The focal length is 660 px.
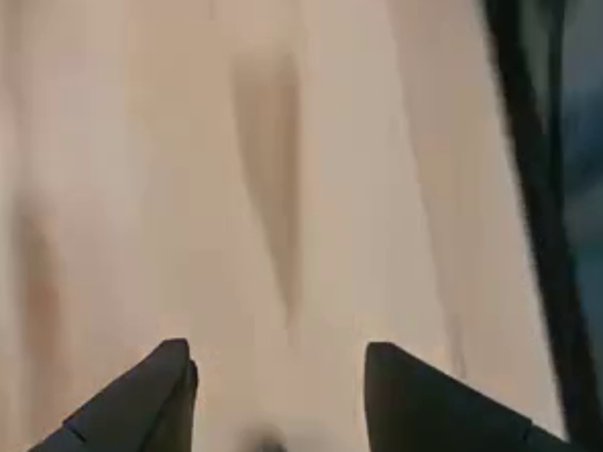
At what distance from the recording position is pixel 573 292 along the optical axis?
1.101 ft

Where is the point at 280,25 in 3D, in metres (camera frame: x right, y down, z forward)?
(-0.011, -0.093, 0.311)

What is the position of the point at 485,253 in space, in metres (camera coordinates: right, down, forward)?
(0.085, 0.013, 0.320)

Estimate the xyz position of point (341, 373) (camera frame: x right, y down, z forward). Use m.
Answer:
(0.016, 0.062, 0.278)

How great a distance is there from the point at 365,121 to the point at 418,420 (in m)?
0.24

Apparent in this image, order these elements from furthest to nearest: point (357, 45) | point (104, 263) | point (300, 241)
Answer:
point (357, 45), point (300, 241), point (104, 263)

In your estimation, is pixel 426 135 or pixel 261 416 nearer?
pixel 261 416

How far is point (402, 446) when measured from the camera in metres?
0.09

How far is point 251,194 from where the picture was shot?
28.4 centimetres

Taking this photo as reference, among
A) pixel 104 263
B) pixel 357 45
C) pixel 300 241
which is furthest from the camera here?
pixel 357 45

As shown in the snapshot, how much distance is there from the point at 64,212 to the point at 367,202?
13.3 centimetres

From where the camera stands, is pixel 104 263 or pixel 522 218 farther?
pixel 522 218

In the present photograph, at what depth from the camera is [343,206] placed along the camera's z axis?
29.9 cm

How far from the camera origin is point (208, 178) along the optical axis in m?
0.28

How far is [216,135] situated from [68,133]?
6.3 cm

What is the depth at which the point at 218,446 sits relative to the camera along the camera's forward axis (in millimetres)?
252

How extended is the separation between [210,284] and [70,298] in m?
0.06

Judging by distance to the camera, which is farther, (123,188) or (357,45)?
(357,45)

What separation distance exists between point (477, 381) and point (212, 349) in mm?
122

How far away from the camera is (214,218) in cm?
27.6

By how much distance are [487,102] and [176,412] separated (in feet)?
0.97

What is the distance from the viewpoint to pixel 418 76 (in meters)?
0.33

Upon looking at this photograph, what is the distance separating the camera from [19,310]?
23.8 centimetres
